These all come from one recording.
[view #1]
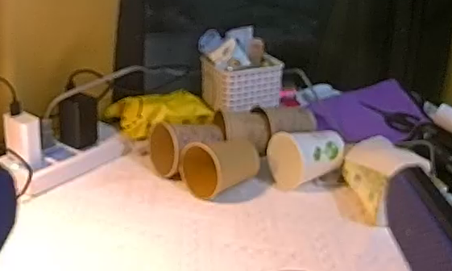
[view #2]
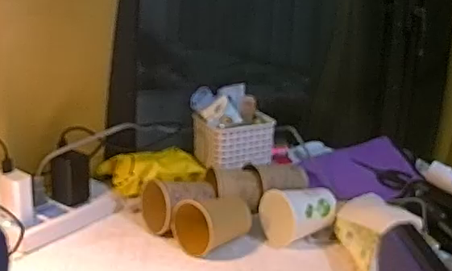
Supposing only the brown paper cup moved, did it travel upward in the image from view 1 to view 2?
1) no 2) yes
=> 1
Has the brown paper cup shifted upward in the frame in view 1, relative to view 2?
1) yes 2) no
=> 1
